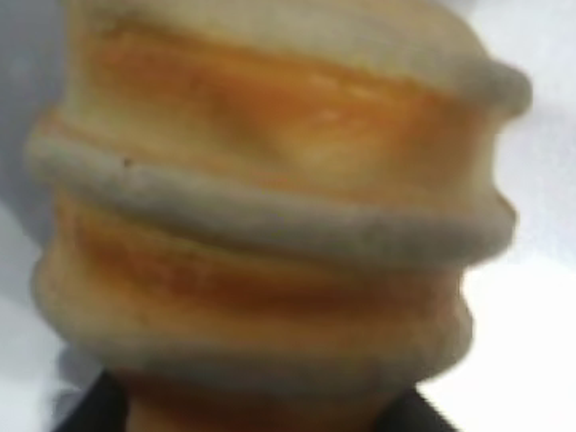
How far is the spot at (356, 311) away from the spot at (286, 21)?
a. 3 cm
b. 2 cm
a
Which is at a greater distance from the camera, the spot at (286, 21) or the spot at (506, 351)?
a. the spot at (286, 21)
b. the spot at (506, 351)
b
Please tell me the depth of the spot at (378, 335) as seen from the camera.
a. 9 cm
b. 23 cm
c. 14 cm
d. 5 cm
a
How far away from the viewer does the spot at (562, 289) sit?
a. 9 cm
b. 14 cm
b
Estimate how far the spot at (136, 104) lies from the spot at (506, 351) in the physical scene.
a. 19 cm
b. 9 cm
b
